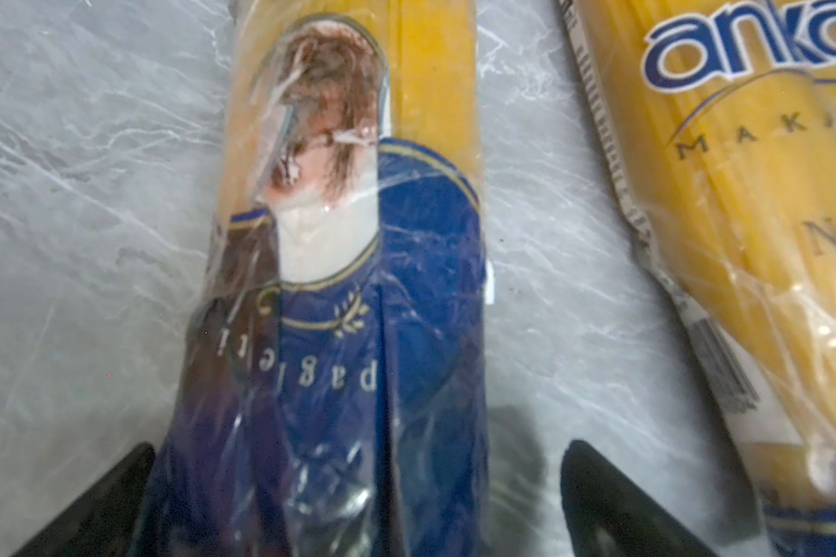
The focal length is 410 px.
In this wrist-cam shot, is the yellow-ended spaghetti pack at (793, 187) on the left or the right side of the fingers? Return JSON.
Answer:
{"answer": "right"}
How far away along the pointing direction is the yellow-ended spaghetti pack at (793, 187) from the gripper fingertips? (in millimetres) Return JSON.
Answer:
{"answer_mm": 20}
